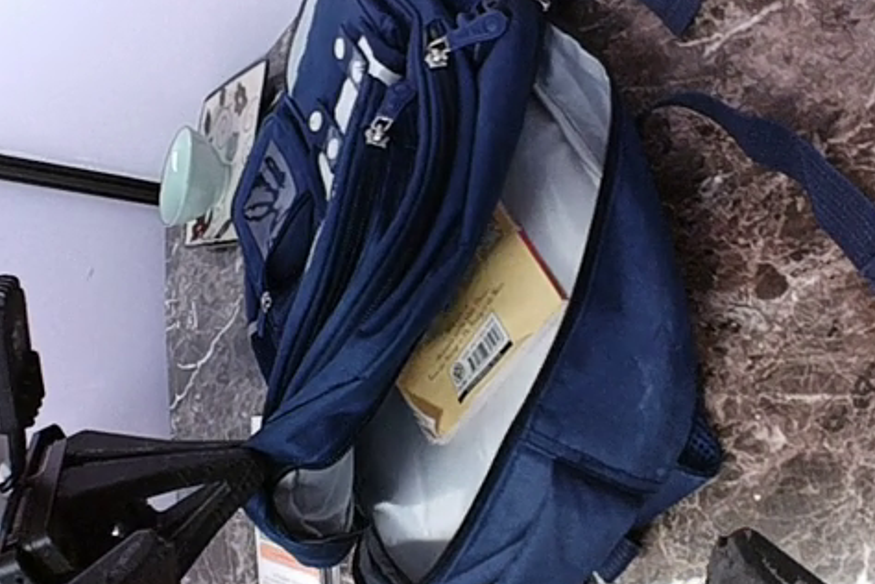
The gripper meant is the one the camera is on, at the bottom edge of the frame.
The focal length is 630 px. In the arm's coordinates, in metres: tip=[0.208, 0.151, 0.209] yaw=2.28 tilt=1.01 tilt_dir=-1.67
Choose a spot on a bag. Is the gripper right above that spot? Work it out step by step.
Bag: at (525, 529)
Going straight down, the gripper lands at: (805, 447)
Error right in the image ≈ -0.100 m
Error up in the image ≈ -0.029 m
Image right, in the arm's axes = (cos(yaw), sin(yaw)) = (cos(2.28), sin(2.28)) = (-0.651, 0.759)
Image up, in the arm's axes = (-sin(yaw), cos(yaw)) = (-0.759, -0.651)
Move = error right × image right + error up × image up = -0.100 × (-0.651, 0.759) + (-0.029) × (-0.759, -0.651) = (0.087, -0.057) m
New position = tip + move = (0.208, 0.151) + (0.087, -0.057) = (0.295, 0.094) m
Length of the move = √(0.087² + (-0.057)²) = 0.104 m
Lined up (within 0.02 m)? 0.104 ≥ 0.02, so no
